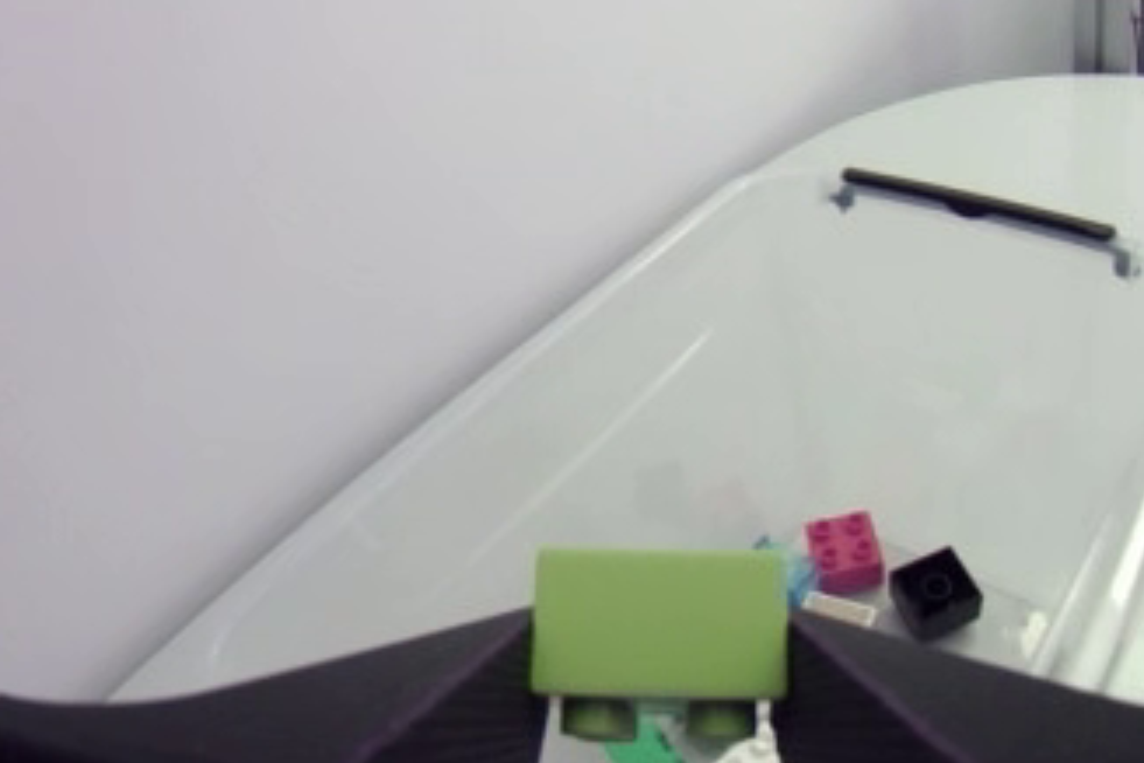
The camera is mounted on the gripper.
Query: What would the lime-green duplo brick measure tip to tip, in centimeters?
Result: 3.0
Query: how wide would u say the lime-green duplo brick is
Measure in centimeters.
Result: 1.8
Query: Estimate the distance between the camera and the lime-green duplo brick. Measure in centimeters.
Result: 9.1
